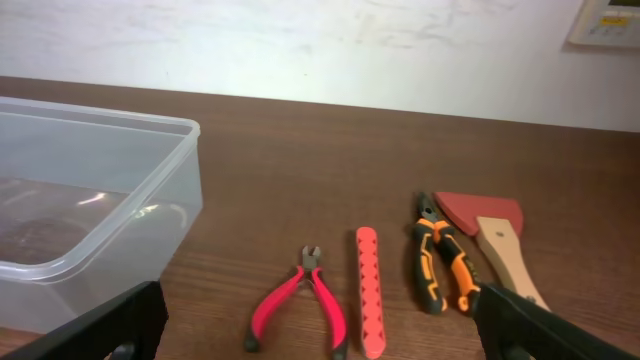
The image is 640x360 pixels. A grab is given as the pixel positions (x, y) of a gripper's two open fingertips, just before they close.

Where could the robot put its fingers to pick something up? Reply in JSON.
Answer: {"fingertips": [[459, 239], [533, 246]]}

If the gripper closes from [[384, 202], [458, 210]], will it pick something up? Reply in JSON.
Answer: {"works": false, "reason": "off_balance"}

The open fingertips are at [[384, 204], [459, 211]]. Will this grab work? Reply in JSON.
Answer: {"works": false, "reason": "off_balance"}

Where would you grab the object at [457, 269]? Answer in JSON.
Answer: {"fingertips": [[401, 243], [462, 245]]}

